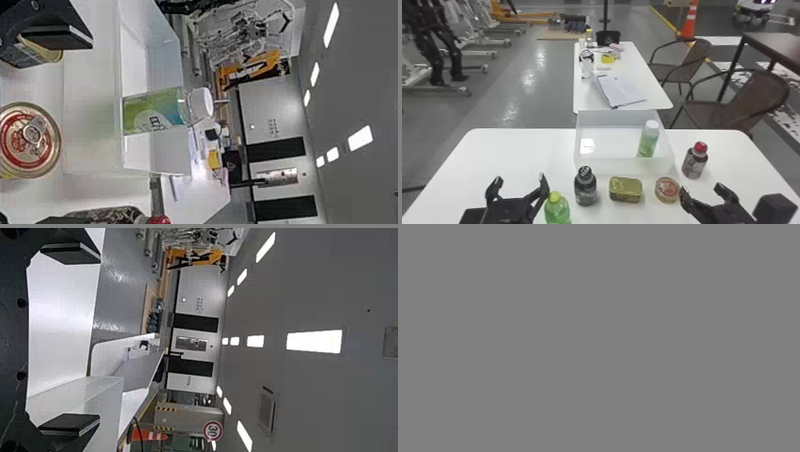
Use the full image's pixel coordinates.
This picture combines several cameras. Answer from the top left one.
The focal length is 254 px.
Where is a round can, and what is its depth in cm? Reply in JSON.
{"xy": [29, 139], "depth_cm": 25.2}
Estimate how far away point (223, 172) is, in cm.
173.0
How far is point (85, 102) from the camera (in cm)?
33.5
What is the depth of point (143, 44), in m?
0.613
